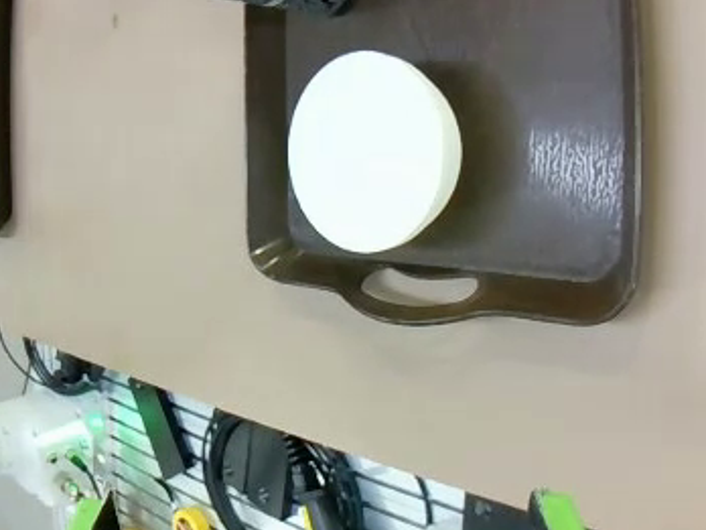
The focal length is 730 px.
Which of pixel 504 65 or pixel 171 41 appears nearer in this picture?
pixel 504 65

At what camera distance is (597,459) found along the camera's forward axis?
0.394m

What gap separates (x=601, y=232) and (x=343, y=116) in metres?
0.158

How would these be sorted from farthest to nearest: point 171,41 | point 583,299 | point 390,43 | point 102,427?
1. point 102,427
2. point 171,41
3. point 390,43
4. point 583,299

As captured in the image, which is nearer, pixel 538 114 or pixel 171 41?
pixel 538 114

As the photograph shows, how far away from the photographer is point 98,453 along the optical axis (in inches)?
41.26

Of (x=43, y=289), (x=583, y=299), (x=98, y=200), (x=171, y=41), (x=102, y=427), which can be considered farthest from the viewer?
(x=102, y=427)

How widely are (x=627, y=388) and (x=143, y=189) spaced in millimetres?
468

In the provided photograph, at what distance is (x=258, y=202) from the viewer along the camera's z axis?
0.526 m

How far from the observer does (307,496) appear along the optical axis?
702 mm

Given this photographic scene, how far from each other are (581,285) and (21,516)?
361.4cm

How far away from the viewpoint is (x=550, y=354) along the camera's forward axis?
1.342 feet

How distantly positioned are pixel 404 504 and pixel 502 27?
46.3cm

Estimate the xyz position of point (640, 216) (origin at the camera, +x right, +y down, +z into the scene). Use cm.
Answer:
(14.2, -2.5, 34.5)

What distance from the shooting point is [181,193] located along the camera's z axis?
62.5cm

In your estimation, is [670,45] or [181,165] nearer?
[670,45]

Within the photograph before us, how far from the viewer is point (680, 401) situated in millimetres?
358

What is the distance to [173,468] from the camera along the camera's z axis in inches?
35.86

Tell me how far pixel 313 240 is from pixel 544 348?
0.188 metres

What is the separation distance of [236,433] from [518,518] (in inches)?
14.56

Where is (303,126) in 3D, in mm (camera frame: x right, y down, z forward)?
(-29, -83, 437)

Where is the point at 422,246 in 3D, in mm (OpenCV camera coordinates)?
(44, -12, 459)

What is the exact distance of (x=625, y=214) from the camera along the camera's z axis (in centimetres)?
36.5
